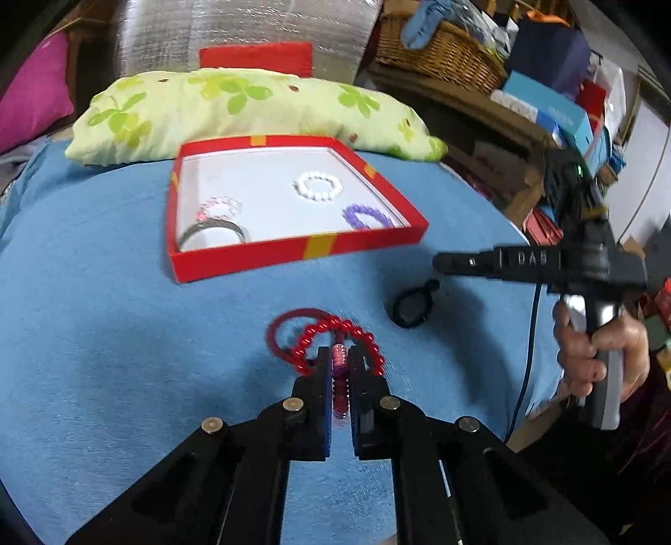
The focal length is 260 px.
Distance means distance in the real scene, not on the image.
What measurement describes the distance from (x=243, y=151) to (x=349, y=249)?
0.864 ft

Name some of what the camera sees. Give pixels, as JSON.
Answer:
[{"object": "pink-purple beaded bracelet", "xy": [339, 386]}, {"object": "wicker basket", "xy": [444, 55]}, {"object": "grey bangle", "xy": [211, 235]}, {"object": "dark red bangle", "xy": [284, 331]}, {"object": "black ring", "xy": [413, 304]}, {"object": "red bead bracelet", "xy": [335, 327]}]

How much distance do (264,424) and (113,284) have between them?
0.201 m

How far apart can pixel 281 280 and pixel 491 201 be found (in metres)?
0.909

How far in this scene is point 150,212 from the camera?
0.748ft

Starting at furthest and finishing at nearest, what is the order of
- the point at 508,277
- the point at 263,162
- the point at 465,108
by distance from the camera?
the point at 465,108 > the point at 263,162 > the point at 508,277

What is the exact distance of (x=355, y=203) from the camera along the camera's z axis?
1.022 ft

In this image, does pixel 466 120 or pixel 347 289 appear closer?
pixel 347 289

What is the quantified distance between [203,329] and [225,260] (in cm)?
5.7

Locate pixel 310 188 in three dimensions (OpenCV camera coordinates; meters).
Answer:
(-0.031, -0.128, 0.312)

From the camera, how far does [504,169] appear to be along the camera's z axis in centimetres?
70.5

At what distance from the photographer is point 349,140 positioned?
1.399 ft

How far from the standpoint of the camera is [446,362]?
0.198 m

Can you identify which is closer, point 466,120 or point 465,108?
point 465,108

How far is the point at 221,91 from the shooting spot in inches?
11.46

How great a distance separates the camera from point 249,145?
1.158 feet

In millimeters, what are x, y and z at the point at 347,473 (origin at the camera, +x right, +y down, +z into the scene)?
(8, 117, 132)

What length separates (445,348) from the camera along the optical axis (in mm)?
207
